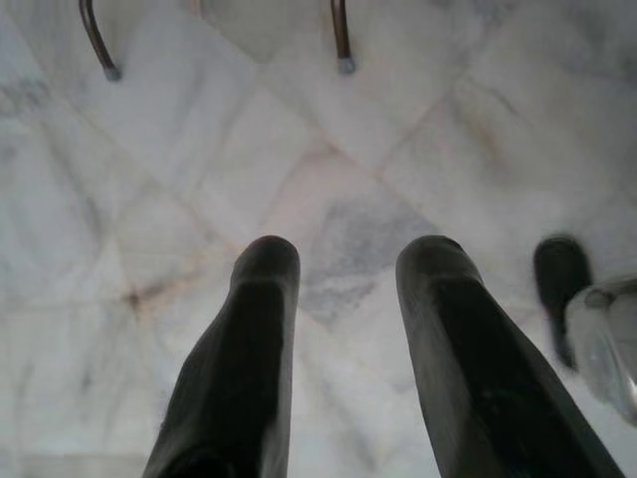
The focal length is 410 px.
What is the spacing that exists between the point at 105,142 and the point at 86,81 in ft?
0.421

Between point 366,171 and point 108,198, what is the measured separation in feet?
1.603

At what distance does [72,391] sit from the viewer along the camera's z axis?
2.666ft

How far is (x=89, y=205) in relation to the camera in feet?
2.557

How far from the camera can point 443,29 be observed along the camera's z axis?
584mm

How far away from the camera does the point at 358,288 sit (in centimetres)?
62.8

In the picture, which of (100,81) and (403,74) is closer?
(403,74)

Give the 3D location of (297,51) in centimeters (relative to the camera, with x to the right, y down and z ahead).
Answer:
(-3.9, -29.2, 64.0)

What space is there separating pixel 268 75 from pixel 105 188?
380 mm

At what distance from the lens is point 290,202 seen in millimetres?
652

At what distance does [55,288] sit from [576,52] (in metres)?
0.981

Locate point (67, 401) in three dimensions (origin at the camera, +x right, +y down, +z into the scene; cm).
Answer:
(-51.3, 33.2, 81.9)

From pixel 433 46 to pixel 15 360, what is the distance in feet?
3.293

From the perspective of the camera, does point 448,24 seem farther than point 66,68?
No

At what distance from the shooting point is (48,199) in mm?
815

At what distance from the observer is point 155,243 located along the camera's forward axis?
0.729 m

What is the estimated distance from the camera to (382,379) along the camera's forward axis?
623mm

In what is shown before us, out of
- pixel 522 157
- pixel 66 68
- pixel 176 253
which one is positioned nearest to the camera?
pixel 522 157

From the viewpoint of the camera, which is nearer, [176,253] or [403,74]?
[403,74]

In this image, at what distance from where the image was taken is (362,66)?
2.012 ft

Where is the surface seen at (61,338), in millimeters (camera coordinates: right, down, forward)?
(-523, 203, 816)

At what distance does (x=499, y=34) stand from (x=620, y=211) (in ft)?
0.952

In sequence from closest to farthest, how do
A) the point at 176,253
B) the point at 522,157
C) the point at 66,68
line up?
the point at 522,157, the point at 176,253, the point at 66,68
